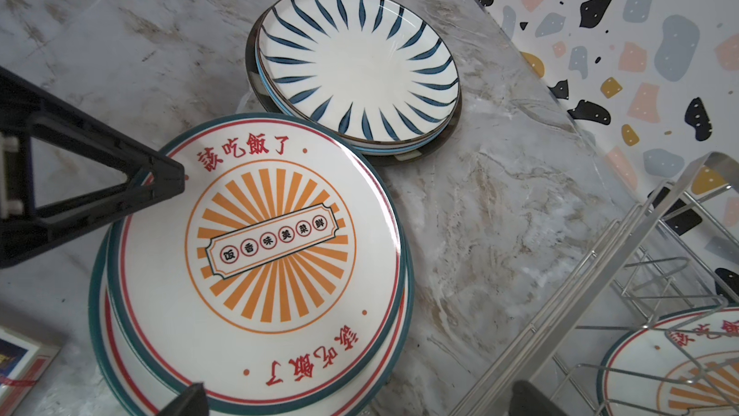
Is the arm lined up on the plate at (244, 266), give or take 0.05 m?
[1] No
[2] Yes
1
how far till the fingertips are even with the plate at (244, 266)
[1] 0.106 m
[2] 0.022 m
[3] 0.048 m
1
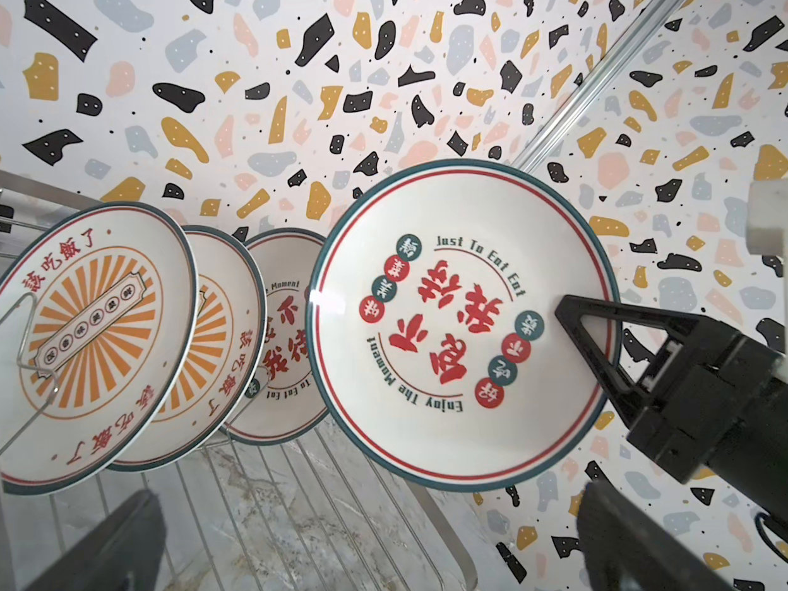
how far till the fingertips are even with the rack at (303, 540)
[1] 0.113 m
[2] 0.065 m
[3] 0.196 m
3
